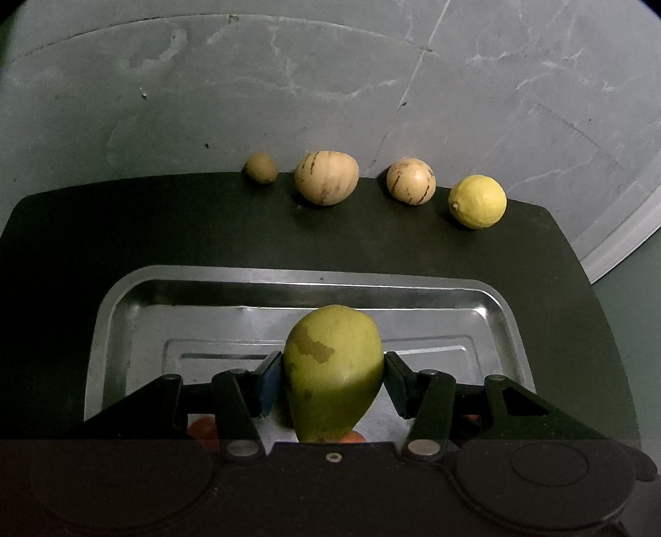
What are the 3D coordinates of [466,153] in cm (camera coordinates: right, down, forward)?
(15.6, -14.7, 31.2)

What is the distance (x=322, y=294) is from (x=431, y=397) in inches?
5.04

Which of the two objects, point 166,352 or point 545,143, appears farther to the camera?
point 545,143

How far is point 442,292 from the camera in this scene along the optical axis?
22.3 cm

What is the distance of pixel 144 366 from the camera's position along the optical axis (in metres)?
0.158

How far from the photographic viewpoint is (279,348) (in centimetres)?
19.2

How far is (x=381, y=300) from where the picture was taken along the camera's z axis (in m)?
0.217

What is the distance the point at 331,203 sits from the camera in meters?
0.260

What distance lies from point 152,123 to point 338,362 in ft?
0.796

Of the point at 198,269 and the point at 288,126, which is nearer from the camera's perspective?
the point at 198,269

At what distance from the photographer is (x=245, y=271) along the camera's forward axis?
0.187m

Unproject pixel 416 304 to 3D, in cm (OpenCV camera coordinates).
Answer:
(6.3, 1.9, 22.6)

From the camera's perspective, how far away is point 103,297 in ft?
0.541

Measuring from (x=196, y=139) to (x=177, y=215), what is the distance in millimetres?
72

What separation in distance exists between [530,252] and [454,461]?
378 mm

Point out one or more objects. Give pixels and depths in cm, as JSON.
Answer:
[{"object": "green mango", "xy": [333, 372], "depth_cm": 12.4}]

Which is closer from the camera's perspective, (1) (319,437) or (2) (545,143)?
(1) (319,437)

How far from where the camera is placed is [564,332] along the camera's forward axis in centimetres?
27.6
